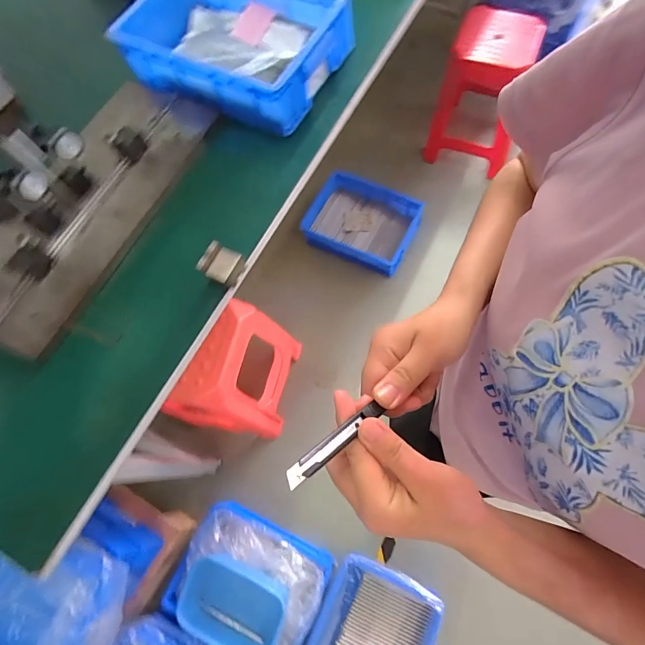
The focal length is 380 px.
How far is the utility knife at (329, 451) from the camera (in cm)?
22.0
